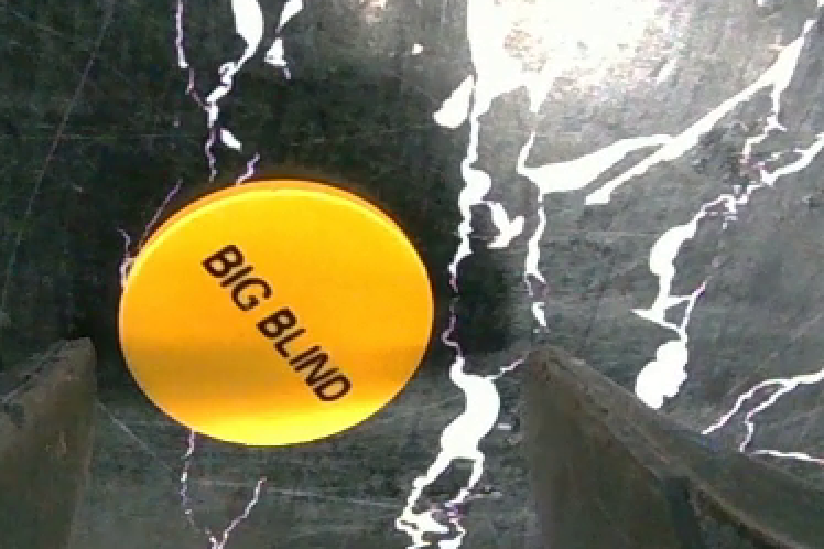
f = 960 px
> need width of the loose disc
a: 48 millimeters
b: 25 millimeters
a: 48 millimeters
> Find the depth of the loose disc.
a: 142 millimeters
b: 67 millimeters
a: 142 millimeters
